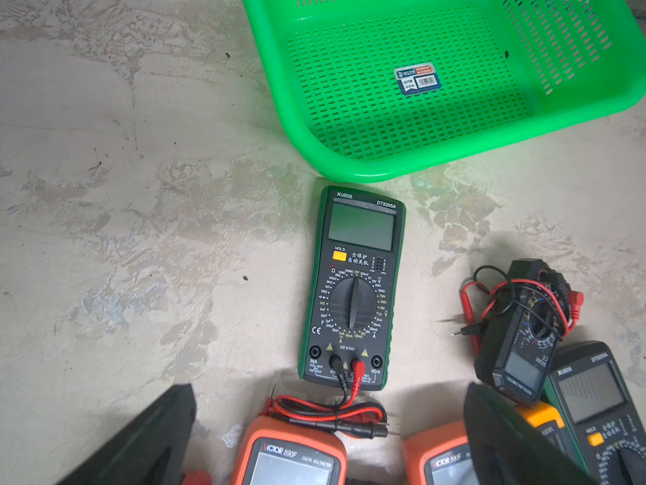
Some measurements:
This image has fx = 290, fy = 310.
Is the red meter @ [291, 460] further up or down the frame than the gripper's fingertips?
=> Down
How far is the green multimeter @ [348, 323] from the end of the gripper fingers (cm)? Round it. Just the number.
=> 16
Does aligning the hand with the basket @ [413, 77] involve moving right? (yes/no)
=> Yes
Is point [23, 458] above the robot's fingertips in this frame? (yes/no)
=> No
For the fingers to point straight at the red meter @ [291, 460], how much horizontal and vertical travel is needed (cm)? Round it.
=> left 3 and down 14
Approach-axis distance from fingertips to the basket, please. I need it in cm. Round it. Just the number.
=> 32
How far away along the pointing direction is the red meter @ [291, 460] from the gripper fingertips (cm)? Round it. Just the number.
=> 6
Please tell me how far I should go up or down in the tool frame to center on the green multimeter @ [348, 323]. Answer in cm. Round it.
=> down 9
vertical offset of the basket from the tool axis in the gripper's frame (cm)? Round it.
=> up 9
